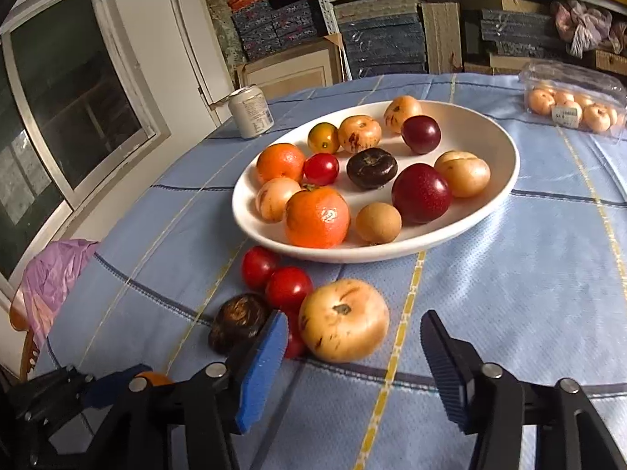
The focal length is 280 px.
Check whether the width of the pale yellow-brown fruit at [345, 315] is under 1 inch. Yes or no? no
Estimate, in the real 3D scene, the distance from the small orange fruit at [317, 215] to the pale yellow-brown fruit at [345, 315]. About 2.8 inches, straight-line.
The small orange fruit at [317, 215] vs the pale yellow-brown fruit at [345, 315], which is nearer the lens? Closer: the pale yellow-brown fruit
